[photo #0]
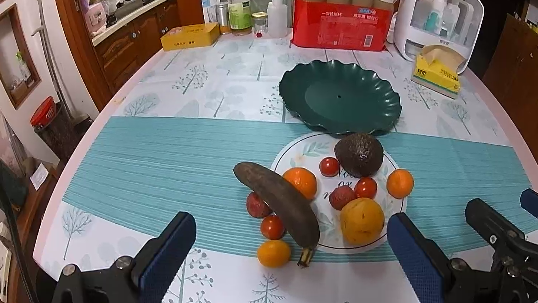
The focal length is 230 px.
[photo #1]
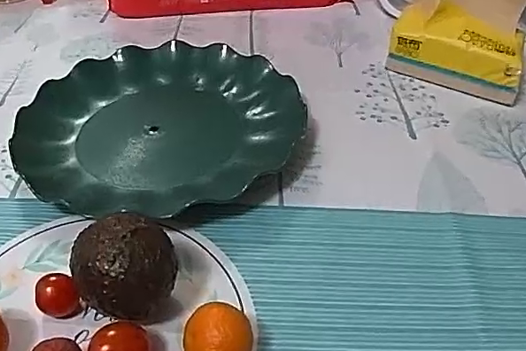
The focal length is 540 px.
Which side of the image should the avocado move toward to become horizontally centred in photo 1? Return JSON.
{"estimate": "right"}
